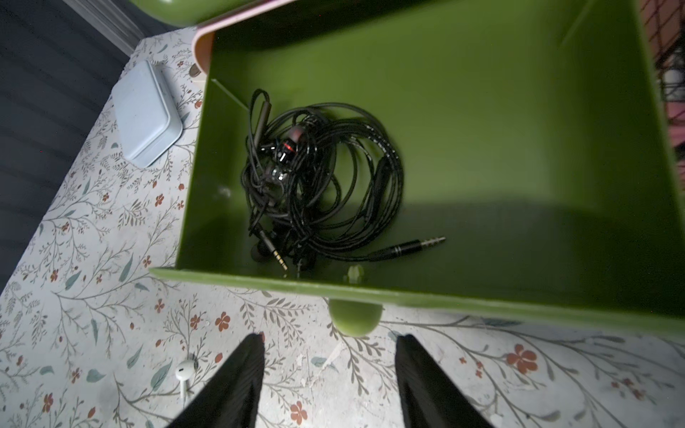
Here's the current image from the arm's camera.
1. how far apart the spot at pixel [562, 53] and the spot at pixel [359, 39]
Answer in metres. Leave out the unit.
0.103
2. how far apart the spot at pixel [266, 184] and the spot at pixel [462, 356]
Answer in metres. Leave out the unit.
0.172
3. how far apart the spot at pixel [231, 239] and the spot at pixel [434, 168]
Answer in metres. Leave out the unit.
0.130
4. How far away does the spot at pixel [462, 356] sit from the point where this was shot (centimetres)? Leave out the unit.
16.6
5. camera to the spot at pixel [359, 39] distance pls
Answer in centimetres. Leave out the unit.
15.2
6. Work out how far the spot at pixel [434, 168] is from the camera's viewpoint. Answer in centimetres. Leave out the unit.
12.9
